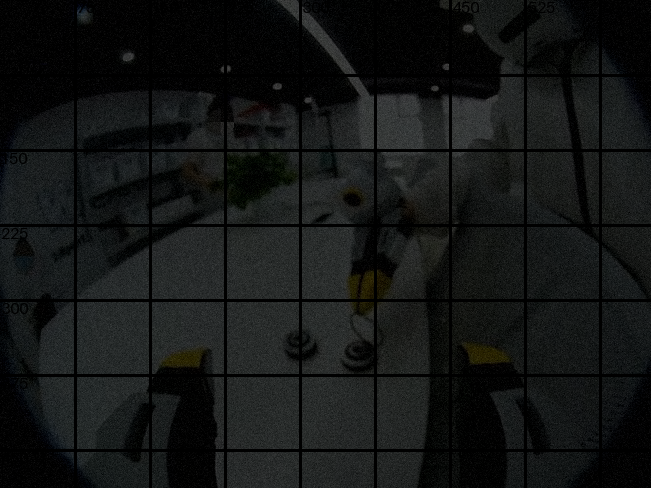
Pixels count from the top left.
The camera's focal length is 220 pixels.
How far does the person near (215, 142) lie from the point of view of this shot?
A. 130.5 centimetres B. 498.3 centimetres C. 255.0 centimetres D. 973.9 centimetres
A.
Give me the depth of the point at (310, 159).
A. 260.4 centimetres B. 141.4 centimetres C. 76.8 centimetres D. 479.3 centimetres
D.
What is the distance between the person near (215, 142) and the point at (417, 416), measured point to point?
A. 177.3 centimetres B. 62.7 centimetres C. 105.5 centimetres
A.
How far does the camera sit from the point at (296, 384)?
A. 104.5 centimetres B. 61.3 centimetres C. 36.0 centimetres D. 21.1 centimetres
D.
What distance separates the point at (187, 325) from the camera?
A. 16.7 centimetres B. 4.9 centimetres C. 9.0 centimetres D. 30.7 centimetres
D.
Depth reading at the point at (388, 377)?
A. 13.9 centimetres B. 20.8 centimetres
B.
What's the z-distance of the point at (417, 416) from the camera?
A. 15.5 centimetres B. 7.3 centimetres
A.
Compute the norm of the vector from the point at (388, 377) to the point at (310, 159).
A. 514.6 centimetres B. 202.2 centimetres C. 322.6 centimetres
A.
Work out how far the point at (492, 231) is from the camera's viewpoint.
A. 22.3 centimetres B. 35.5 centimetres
A.
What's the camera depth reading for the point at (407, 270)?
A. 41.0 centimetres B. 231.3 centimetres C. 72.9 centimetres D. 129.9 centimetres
A.
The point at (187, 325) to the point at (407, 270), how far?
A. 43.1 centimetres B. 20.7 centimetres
A.
